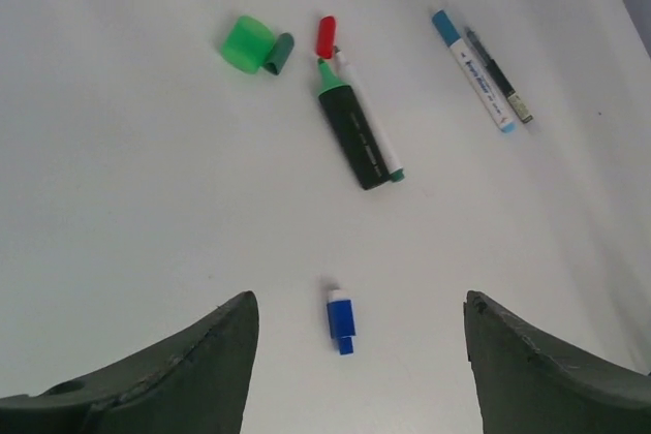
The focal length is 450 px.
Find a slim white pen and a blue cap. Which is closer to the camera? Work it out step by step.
Slim white pen: pixel (346, 71), depth: about 32.6 cm
Blue cap: pixel (446, 31), depth: about 38.8 cm
Compare the depths: 32.6 < 38.8
Closer to the camera: slim white pen
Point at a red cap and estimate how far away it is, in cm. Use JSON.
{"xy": [329, 23], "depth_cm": 32.7}
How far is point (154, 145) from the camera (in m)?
0.257
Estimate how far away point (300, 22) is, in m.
0.327
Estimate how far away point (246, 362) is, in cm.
13.3
